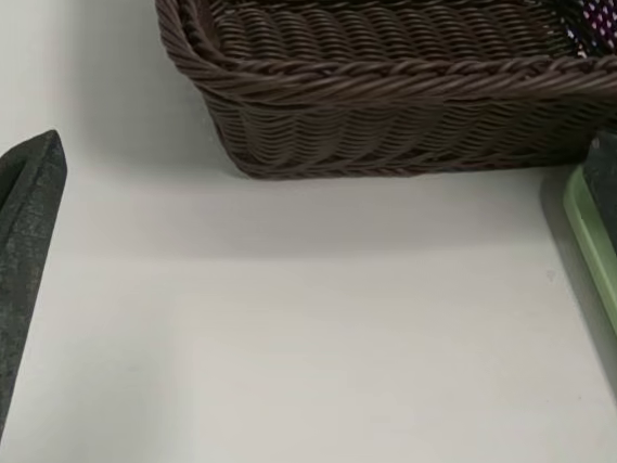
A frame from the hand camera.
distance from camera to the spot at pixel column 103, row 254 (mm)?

About 325 mm

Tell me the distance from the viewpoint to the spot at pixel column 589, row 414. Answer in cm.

About 31.1 cm

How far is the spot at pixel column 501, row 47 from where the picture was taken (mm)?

About 442 mm

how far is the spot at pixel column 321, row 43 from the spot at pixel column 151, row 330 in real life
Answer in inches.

About 8.2 in

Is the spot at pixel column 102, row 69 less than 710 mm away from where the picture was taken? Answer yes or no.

Yes

